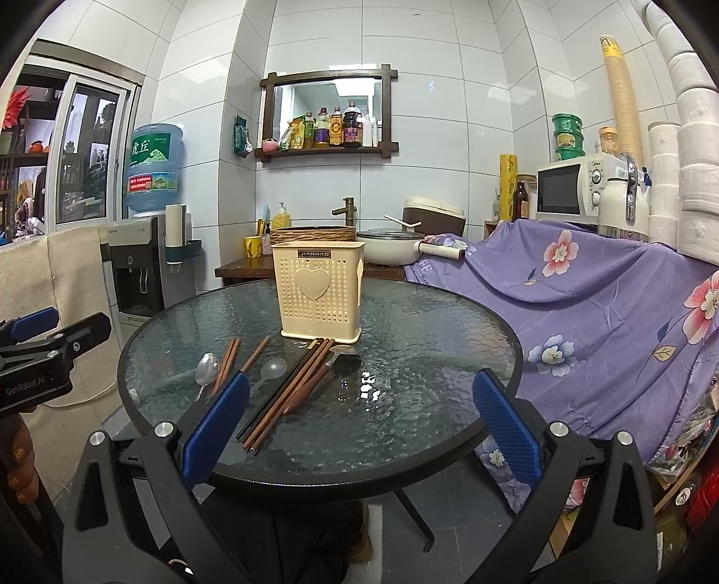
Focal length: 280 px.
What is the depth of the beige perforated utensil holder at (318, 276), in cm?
45.9
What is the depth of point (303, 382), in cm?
32.7
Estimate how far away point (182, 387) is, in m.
0.291
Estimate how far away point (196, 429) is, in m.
0.068
